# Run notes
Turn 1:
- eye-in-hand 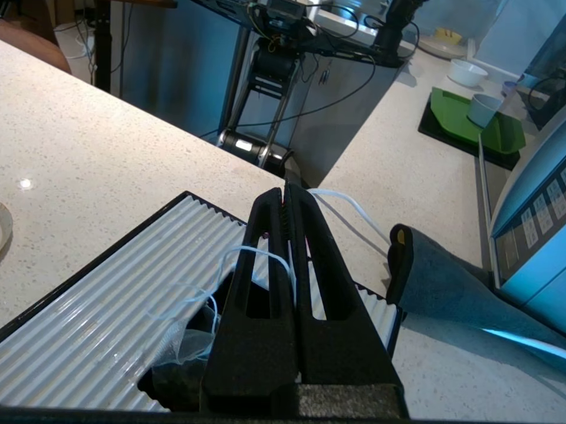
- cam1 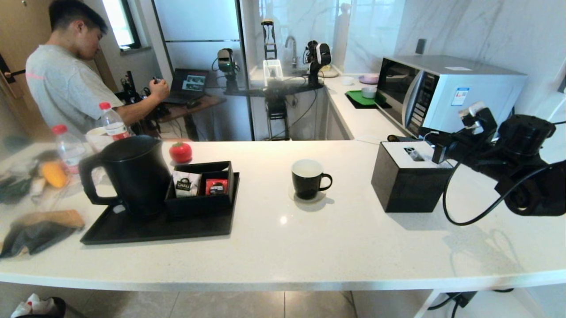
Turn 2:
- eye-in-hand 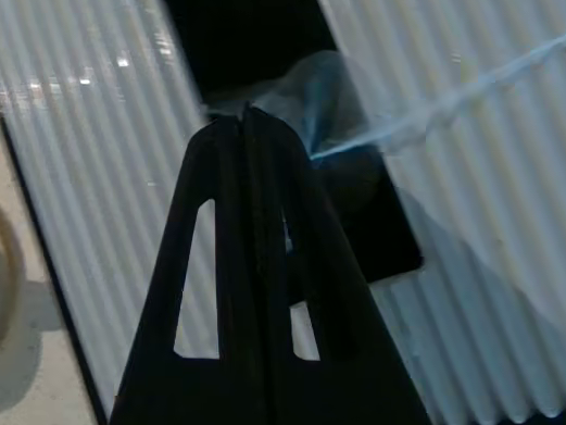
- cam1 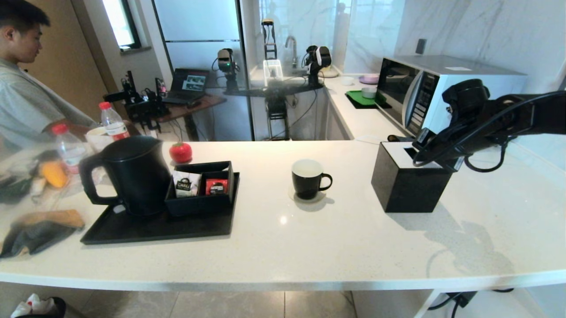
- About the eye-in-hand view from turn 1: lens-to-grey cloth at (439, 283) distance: 15.0 inches
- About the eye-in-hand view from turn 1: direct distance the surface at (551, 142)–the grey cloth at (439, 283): 8.6 inches
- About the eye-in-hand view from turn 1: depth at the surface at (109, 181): 16.4 inches
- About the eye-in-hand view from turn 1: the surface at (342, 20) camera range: 49.8 inches
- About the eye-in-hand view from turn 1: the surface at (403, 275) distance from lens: 15.0 inches
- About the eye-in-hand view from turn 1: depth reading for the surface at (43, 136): 17.6 inches
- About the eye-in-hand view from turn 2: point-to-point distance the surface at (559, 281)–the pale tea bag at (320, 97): 1.8 inches
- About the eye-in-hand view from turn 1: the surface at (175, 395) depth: 5.0 inches
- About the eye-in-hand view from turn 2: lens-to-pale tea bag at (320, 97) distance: 4.8 inches
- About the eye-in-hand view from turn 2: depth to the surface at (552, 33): 4.2 inches
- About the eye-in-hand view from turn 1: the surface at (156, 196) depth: 16.6 inches
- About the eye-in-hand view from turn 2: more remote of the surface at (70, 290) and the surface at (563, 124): the surface at (70, 290)
